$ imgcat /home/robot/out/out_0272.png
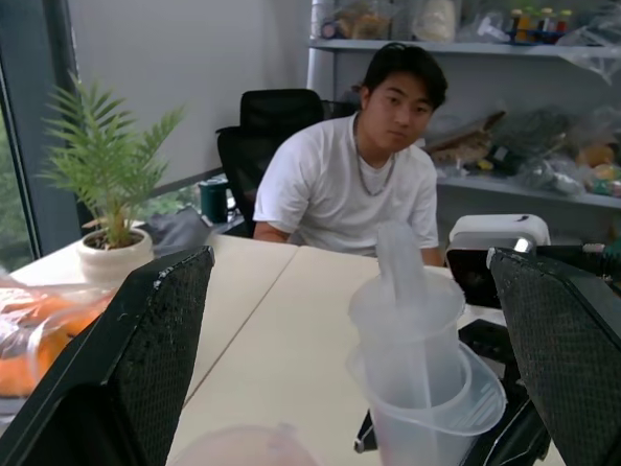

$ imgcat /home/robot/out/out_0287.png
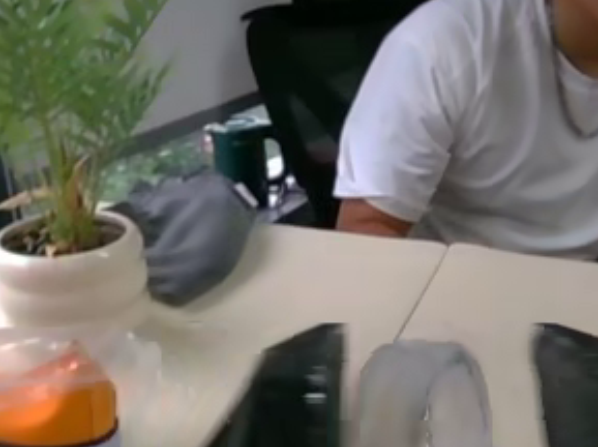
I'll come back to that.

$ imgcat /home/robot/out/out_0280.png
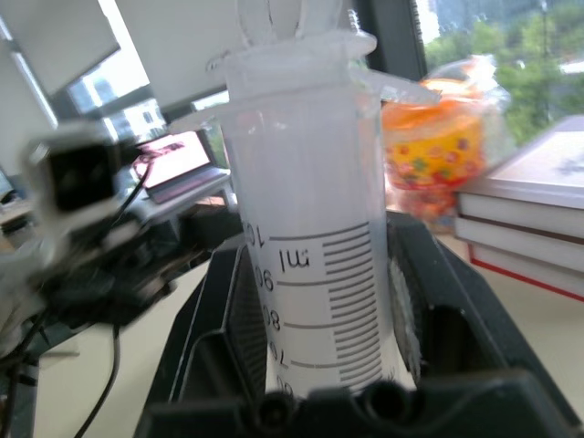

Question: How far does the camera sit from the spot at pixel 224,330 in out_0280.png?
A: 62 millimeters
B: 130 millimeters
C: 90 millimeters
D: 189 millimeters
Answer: A

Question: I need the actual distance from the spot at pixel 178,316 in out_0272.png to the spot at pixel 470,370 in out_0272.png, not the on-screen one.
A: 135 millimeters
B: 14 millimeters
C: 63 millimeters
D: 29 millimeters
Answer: A

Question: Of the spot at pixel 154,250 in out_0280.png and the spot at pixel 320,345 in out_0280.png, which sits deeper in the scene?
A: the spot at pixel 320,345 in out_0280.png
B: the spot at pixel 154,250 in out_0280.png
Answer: B

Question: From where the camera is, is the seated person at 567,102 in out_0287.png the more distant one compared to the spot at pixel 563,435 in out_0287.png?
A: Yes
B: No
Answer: A

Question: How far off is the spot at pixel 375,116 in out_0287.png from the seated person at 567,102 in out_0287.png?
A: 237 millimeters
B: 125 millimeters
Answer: A

